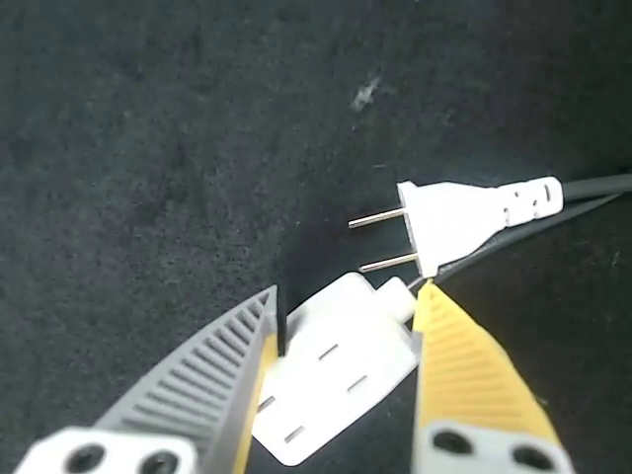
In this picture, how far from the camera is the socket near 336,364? It's about 119 millimeters away.
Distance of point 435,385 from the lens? 88 millimeters or so.
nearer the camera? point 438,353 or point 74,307 Point 438,353, it seems.
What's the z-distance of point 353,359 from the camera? Maybe 119 millimeters.
